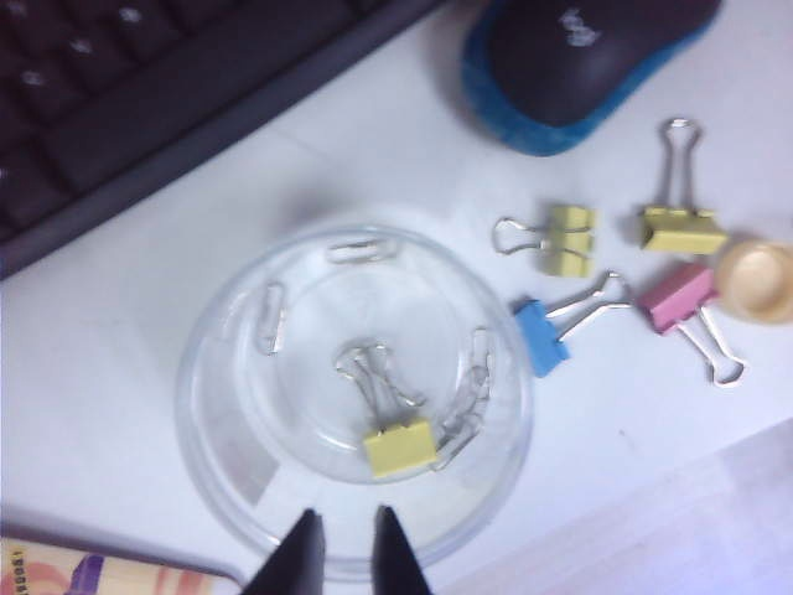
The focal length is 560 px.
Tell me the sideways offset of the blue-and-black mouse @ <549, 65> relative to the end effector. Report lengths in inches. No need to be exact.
2 in to the right
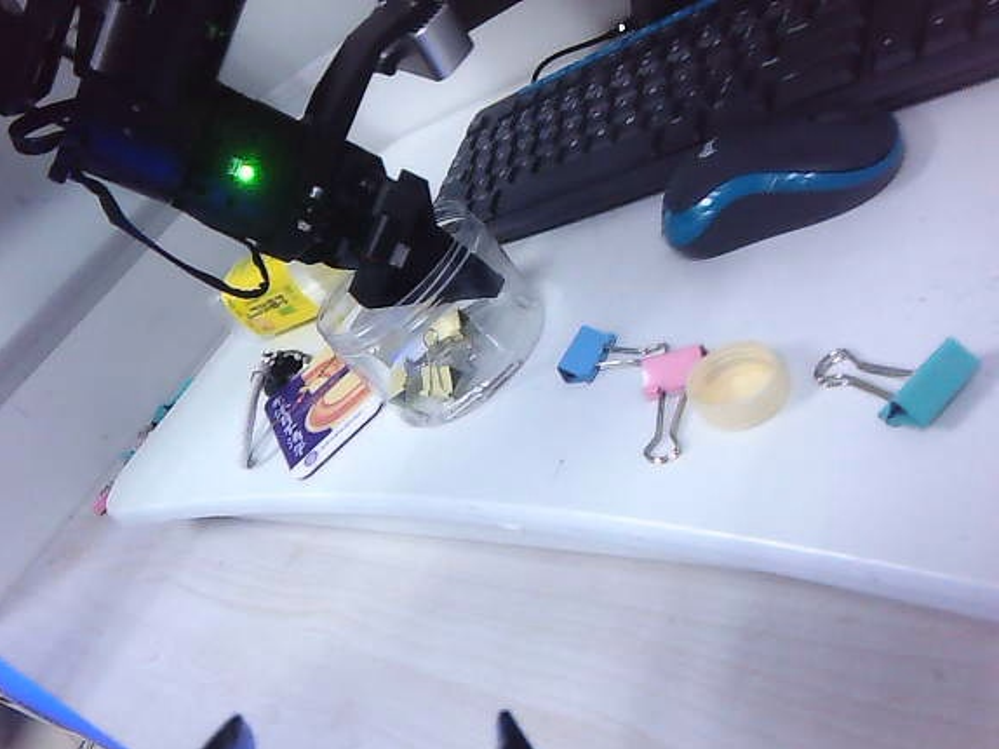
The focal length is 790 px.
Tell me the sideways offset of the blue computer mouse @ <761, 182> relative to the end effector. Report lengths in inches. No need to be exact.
5 in to the right
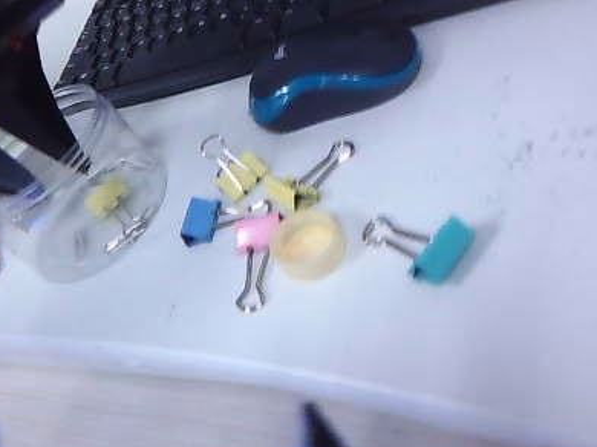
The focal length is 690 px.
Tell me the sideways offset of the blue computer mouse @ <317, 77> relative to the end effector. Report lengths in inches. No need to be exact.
2 in to the right
